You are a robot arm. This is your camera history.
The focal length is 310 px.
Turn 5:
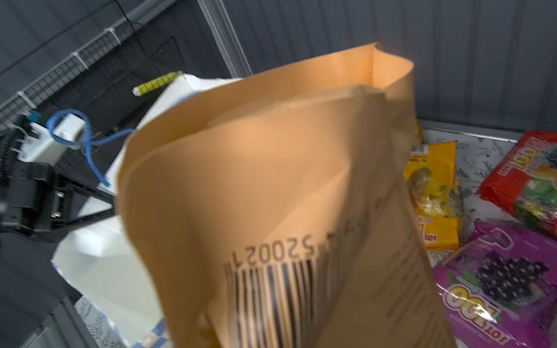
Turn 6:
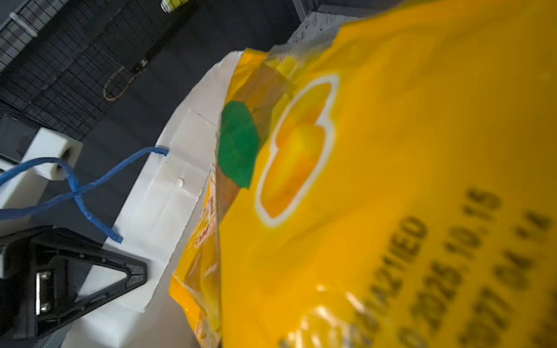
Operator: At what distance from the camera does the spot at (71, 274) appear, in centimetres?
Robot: 22.3 cm
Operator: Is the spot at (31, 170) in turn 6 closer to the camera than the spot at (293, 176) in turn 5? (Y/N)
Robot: N
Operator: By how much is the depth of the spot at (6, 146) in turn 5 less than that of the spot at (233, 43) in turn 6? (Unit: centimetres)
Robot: 37.2 cm
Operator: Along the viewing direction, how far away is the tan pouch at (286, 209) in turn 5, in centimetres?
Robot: 7.4 cm
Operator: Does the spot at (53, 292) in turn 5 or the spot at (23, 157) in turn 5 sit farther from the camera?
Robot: the spot at (53, 292) in turn 5
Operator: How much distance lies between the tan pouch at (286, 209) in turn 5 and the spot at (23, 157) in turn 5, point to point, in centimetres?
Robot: 38.1 cm
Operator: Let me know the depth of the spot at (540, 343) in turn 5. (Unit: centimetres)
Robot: 35.0 cm
